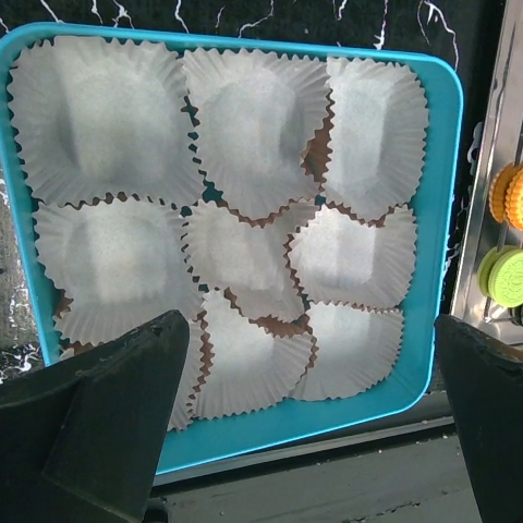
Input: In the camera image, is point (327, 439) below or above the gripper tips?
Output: below
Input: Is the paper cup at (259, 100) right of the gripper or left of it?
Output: left
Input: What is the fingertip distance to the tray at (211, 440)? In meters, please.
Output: 0.108 m
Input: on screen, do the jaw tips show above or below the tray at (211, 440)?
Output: above
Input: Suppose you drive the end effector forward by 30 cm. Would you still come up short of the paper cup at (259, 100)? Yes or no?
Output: no
